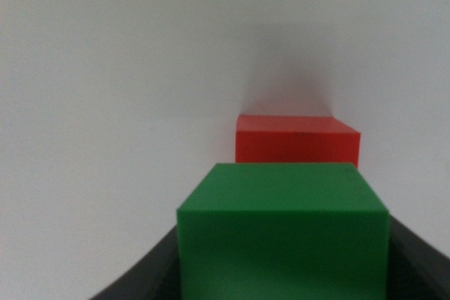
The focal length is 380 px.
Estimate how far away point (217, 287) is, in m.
0.094
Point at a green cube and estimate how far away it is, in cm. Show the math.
Position in the image: (283, 227)
Edge pixels: (177, 231), (389, 231)
Size in pixels = 389 - 177 = 212 px
Actual size ≈ 5.1 cm
Depth = focal length × actual size / size in pixels = 380 × 5.1 / 212 = 9.1 cm
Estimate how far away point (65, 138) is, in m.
0.188
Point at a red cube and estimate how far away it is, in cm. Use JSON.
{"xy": [297, 139], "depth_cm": 14.8}
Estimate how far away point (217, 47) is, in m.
0.184
